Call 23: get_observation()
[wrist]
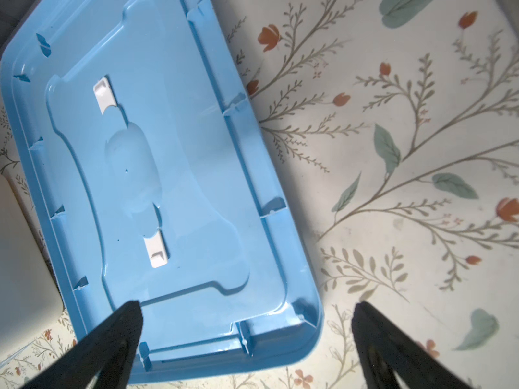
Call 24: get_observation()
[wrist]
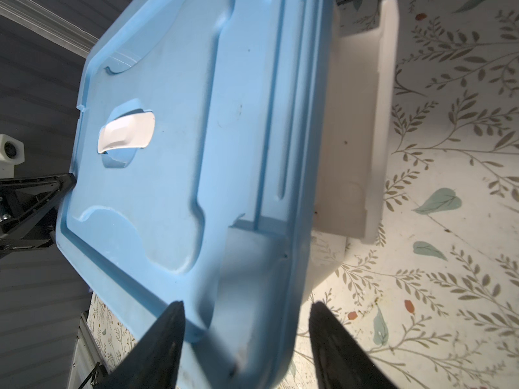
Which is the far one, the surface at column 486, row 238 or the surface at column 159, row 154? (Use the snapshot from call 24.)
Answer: surface at column 486, row 238
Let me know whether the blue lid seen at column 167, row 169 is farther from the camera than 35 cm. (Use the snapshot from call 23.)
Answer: Nope
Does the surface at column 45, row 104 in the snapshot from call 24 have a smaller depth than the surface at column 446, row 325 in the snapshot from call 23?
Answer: Nope
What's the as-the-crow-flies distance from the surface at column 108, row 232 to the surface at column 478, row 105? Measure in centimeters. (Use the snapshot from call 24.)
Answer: 31.9
